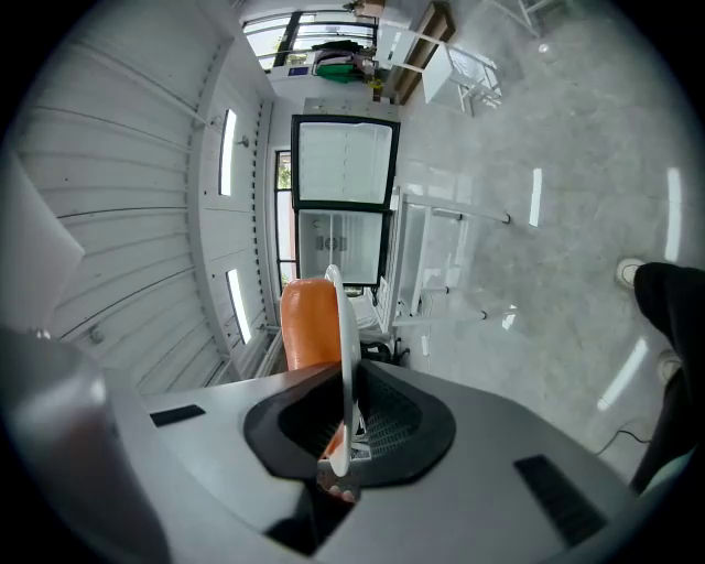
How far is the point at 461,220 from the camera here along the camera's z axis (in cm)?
134.3

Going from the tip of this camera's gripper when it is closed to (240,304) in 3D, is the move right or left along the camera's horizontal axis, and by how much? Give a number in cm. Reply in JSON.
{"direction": "left", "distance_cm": 181.6}

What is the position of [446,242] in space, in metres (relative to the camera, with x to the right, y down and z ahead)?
(0.967, -0.393, 1.590)

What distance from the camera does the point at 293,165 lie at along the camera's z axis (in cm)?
65.0

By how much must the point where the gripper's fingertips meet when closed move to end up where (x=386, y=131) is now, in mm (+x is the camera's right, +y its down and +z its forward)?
(147, -705, 473)

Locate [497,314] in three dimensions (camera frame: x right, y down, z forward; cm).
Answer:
(102.0, 24.3, 96.0)

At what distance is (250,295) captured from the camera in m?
3.424

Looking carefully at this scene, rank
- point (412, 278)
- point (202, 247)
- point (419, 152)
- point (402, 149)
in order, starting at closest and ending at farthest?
point (412, 278), point (202, 247), point (419, 152), point (402, 149)

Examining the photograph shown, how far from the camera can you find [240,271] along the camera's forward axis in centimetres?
301.7

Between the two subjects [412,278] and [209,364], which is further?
[209,364]

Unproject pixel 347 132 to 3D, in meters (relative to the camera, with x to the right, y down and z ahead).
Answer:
(-0.028, -0.649, 0.590)

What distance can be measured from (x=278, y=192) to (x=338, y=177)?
3.830 metres

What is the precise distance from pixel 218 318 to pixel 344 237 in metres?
2.298

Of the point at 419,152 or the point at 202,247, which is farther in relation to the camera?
the point at 419,152

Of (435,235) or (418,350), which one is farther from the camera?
(418,350)

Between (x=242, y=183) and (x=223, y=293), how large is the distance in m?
2.231

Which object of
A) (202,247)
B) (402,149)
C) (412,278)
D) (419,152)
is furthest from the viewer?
(402,149)

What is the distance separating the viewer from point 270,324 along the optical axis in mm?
4477

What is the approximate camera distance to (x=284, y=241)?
4.087 m

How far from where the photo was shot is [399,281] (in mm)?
903

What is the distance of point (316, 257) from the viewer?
1.104 metres

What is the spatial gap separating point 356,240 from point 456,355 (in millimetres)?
1386

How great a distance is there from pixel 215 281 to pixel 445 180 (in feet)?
11.421

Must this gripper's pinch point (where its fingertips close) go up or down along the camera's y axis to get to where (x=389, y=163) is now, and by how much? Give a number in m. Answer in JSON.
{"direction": "up", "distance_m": 0.576}

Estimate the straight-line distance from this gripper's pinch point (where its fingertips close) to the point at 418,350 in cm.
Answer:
239.6

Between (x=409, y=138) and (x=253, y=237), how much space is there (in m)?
3.798

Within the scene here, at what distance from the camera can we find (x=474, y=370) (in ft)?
3.628
